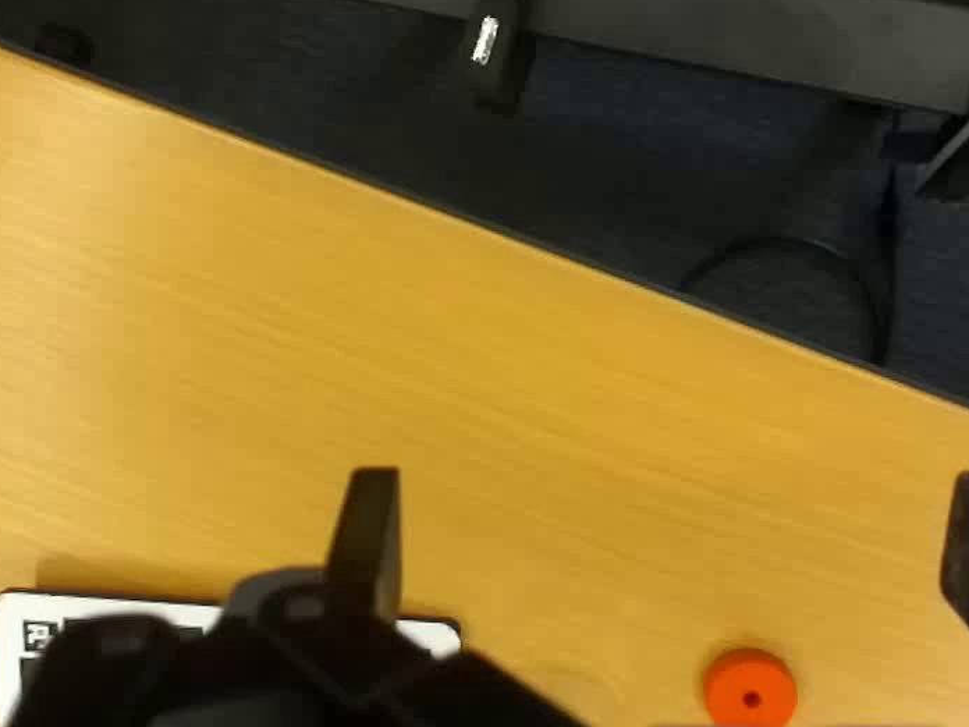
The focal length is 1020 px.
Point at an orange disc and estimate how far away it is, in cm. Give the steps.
Pixel: (751, 688)
Edge pixels: (700, 689), (797, 689)
Span in the image = 797 - 700 = 97 px
Actual span: about 3.8 cm
Distance from the camera = focal length * actual span / span in the image = 1020 * 3.8 / 97 = 40.0 cm
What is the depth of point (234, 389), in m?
0.424
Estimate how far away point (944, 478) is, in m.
0.397
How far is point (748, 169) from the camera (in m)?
1.279
